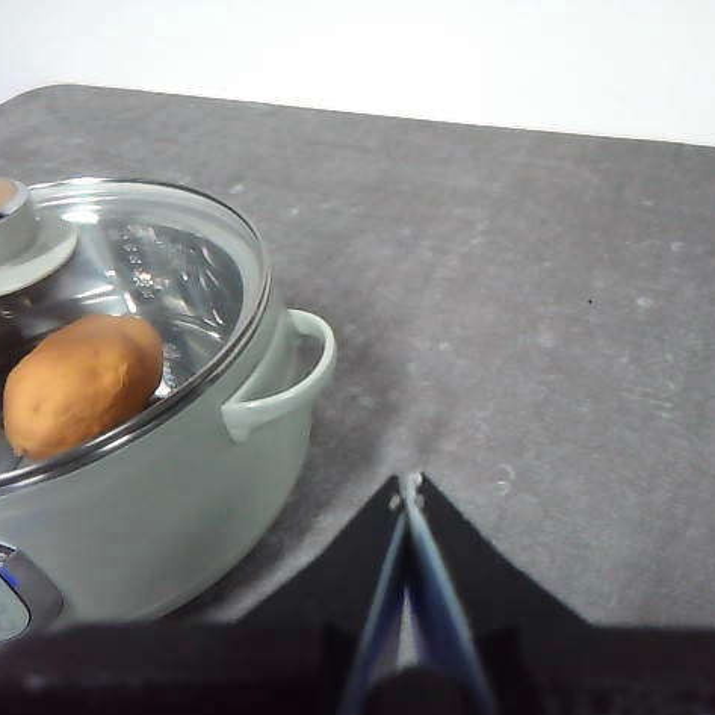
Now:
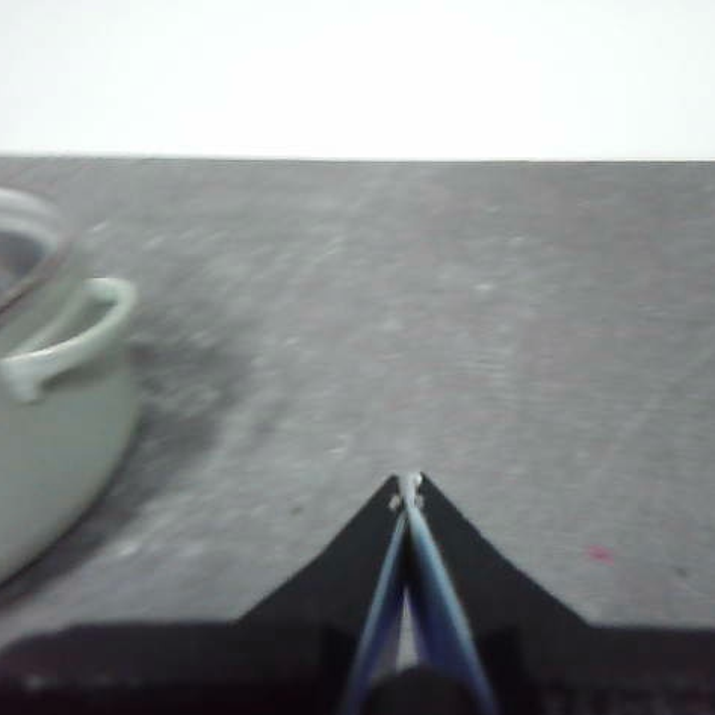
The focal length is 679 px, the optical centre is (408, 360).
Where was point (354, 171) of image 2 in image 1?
[494, 141]
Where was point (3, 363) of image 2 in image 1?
[225, 410]
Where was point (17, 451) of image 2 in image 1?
[226, 487]
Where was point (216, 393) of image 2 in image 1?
[374, 400]
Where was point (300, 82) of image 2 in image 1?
[446, 40]
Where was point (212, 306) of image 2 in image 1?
[360, 295]
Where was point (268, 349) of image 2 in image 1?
[420, 354]
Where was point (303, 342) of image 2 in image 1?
[455, 349]
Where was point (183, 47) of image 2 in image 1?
out of view
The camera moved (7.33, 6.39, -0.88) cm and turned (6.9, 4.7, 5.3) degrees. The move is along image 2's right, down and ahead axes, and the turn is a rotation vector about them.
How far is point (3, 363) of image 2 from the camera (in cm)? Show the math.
In image 1: (225, 410)
Lens distortion: small
With the camera's turn undone = (225, 410) rotated by (-6.9, -4.7, -5.3) degrees = (169, 516)
Parallax in x = 169 - 3 = 166 px
Pixels from centre = 169 - 408 = -239 px
Depth = (focal length * move right - pixels from centre * move ahead) / parallax = (679 * 7.33 - (-239) * (-0.88)) / 166 = (4977.07 - 210.32) / 166 = 4766.75 / 166 = 28.7 cm
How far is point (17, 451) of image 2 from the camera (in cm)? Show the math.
In image 1: (226, 487)
Lens distortion: small
With the camera's turn undone = (226, 487) rotated by (-6.9, -4.7, -5.3) degrees = (175, 599)
Parallax in x = 175 - 17 = 158 px
Pixels from centre = 175 - 408 = -233 px
Depth = (focal length * move right - pixels from centre * move ahead) / parallax = (679 * 7.33 - (-233) * (-0.88)) / 158 = (4977.07 - 205.04) / 158 = 4772.03 / 158 = 30.2 cm
